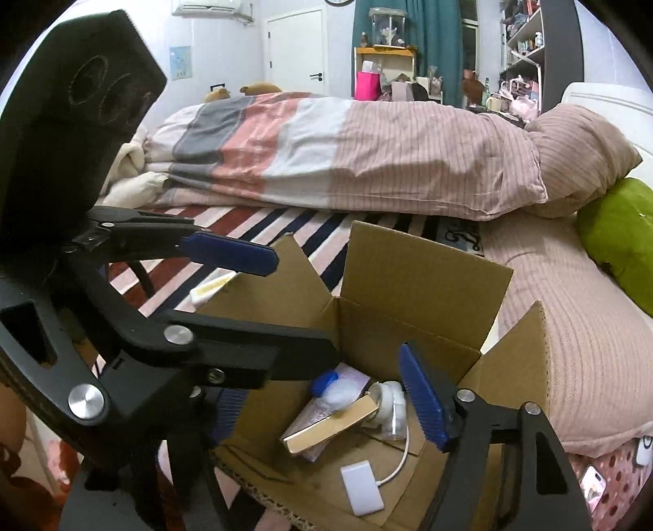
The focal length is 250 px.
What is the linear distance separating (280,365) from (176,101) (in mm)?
2814

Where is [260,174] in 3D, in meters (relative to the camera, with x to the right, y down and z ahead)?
(-0.148, -0.238, 0.524)

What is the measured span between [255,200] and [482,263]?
1.752 ft

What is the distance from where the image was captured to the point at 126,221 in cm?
9.6

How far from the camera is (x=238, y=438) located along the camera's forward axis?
0.143 meters

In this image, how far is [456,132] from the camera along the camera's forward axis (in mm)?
373

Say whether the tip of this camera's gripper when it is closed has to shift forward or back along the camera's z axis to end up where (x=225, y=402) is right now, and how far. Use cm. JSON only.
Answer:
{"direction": "back", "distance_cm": 5.3}

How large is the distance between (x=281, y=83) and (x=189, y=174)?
2999 mm

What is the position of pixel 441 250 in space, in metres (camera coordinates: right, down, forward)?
(0.081, -0.020, 0.163)

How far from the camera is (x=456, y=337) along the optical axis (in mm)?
173

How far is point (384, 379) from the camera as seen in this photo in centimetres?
25.0

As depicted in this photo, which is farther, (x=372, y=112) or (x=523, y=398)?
(x=372, y=112)

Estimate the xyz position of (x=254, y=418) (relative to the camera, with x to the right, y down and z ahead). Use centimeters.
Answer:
(-5.3, 10.3, 16.1)

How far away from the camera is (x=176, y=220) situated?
0.130 m

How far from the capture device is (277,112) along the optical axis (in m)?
0.579

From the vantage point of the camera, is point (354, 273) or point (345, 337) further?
point (345, 337)

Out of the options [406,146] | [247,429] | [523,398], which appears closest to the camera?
[523,398]

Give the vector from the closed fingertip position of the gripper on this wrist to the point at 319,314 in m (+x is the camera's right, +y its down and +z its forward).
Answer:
(-0.006, -0.008, 0.075)

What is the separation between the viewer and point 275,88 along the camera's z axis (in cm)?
64.4

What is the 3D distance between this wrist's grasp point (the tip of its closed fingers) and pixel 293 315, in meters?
0.062

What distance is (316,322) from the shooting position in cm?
20.4

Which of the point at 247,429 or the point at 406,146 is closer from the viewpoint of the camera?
the point at 247,429

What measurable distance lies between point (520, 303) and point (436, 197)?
24.1cm

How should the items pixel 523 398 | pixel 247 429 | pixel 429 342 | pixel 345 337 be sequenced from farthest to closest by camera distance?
pixel 345 337 > pixel 429 342 > pixel 247 429 > pixel 523 398

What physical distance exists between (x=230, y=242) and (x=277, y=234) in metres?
0.372

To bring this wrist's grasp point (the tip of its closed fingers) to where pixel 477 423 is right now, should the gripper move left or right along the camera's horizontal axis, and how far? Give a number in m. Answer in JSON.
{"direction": "right", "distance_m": 0.046}

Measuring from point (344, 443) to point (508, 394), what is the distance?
16.4 centimetres
